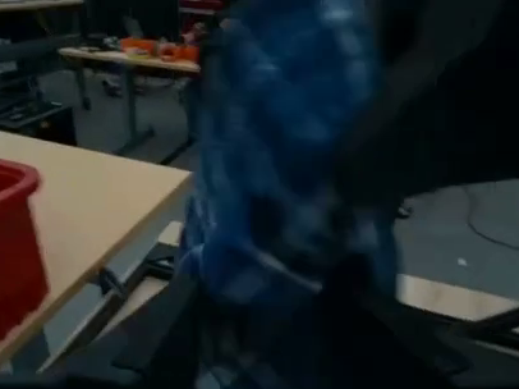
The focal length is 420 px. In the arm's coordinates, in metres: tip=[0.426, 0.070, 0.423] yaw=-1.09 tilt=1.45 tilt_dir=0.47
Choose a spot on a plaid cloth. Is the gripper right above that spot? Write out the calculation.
Plaid cloth: at (281, 205)
Where the gripper would land: (271, 293)
Gap right in the picture ≈ -0.001 m
Gap up in the picture ≈ -0.004 m
Picture right, in the arm's axes = (cos(yaw), sin(yaw)) = (cos(-1.09), sin(-1.09)) = (0.462, -0.887)
Picture up, in the arm's axes = (-sin(yaw), cos(yaw)) = (0.887, 0.462)
Move = gap right × picture right + gap up × picture up = -0.001 × (0.462, -0.887) + (-0.004) × (0.887, 0.462) = (-0.004, -0.001) m
Goal = tip + move = (0.426, 0.070) + (-0.004, -0.001) = (0.422, 0.069) m
Length of the move = √((-0.004)² + (-0.001)²) = 0.004 m
Lined up (within 0.02 m)? 0.004 < 0.02, so yes
